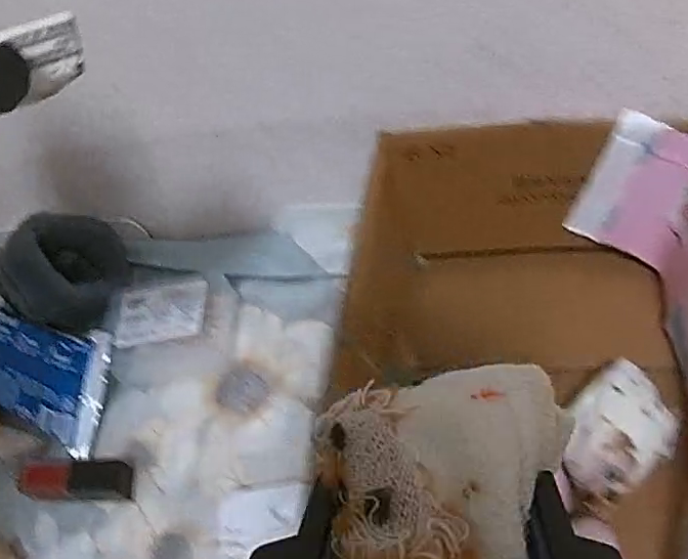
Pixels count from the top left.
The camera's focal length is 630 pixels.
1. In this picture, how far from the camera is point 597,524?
10.2 inches
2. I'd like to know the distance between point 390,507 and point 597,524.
8.1 inches
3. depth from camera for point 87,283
16.1 inches
